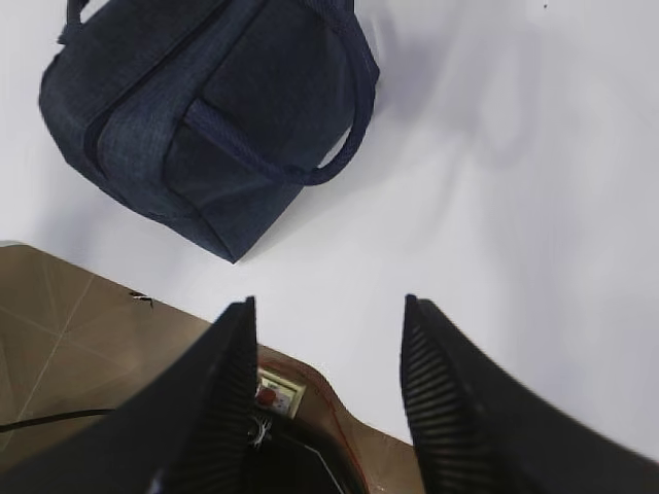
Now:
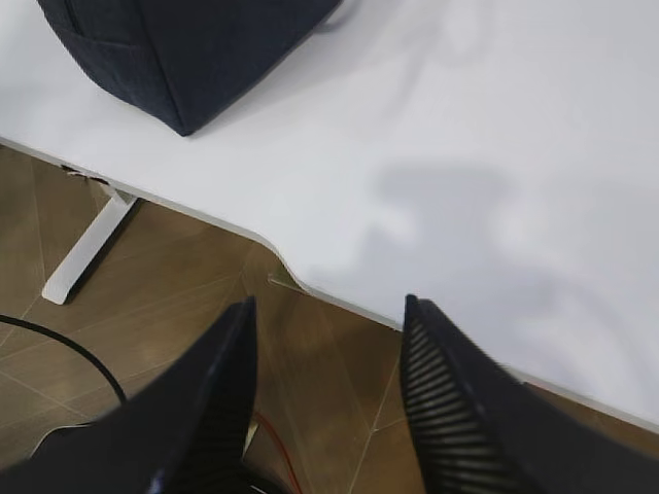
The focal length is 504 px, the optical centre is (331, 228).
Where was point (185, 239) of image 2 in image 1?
hidden
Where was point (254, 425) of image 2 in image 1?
[302, 386]
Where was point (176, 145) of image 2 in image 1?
[228, 268]
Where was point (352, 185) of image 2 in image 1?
[393, 312]
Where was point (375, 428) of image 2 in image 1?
hidden
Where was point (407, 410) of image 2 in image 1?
on the gripper
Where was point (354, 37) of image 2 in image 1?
[390, 135]
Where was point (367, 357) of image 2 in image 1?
hidden
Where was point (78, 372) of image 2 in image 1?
[142, 341]
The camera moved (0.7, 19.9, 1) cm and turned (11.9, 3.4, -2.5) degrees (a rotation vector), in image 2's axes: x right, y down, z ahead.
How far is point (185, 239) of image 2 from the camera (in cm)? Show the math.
Match in image 1: hidden, so can't triangulate
Estimated depth ≈ 136.6 cm
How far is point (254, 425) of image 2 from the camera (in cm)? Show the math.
Match in image 1: (302, 386)
Lens distortion: small
Without the rotation = (302, 386) rotated by (-11.9, -3.4, 2.5) degrees = (258, 510)
Shift in y = 510 - 425 = 85 px
Pixels from centre = 510 - 228 = 282 px
Depth = (focal length × move down - pixels from centre × move ahead) / shift = (504 × 19.9 - 282 × 1) / 85 = (10029.6 - 282) / 85 = 9747.6 / 85 = 114.7 cm
